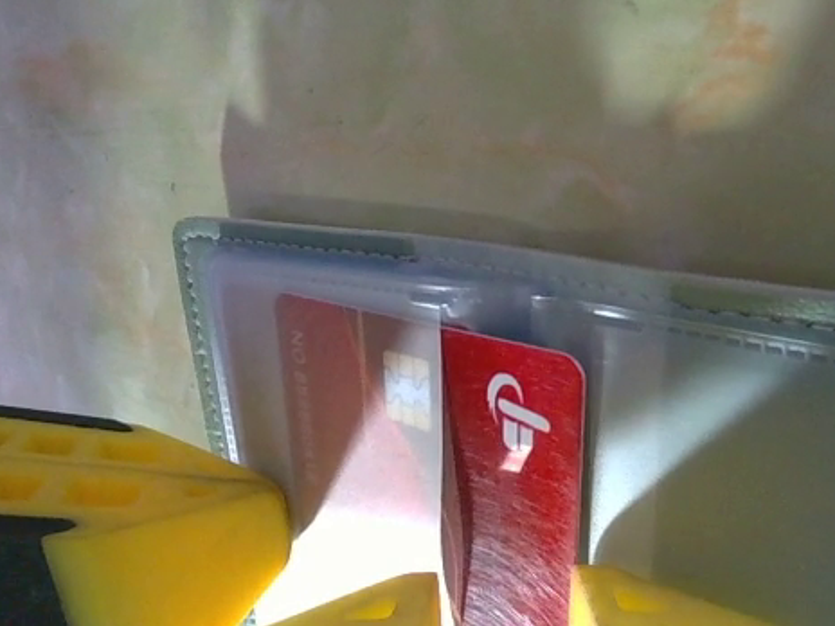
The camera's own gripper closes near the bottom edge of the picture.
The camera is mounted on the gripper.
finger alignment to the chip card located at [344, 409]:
25 mm to the left and 15 mm up
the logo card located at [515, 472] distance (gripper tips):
17 mm
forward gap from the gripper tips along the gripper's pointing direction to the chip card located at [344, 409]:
25 mm
